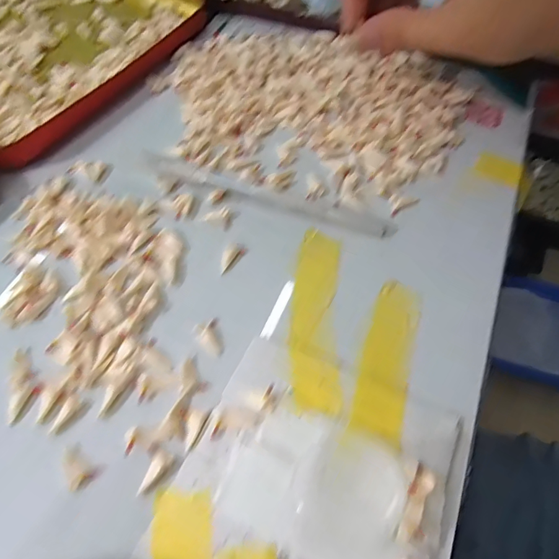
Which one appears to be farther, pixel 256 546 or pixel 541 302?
pixel 541 302

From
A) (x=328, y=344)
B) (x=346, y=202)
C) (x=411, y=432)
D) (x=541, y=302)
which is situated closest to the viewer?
(x=411, y=432)

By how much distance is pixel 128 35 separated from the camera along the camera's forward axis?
1.045ft

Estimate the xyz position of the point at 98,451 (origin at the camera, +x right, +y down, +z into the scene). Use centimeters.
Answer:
(-6.8, 6.5, 17.0)

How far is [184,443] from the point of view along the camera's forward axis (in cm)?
17.3

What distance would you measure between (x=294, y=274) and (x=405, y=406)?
0.076m

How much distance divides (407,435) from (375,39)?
0.643 feet

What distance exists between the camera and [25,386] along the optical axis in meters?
0.184

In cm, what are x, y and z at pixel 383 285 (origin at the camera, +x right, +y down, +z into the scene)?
(4.9, 0.3, 21.3)

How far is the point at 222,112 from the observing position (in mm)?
270

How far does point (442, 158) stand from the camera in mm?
256

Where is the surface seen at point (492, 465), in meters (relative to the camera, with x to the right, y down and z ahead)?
(0.149, 0.130, 0.314)

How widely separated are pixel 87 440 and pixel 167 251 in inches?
3.59

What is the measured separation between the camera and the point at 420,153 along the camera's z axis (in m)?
0.255

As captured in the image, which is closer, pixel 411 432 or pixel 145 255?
pixel 411 432

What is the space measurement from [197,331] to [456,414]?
11.2 cm

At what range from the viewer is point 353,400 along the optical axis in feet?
0.592

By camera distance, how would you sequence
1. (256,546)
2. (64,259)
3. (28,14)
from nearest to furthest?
1. (256,546)
2. (64,259)
3. (28,14)

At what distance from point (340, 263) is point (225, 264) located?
0.056 m

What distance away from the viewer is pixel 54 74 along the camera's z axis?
0.292m

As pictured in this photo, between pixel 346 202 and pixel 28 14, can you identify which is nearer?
pixel 346 202

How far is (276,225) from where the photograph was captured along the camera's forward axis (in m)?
0.229

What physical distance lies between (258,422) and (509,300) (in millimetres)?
1009
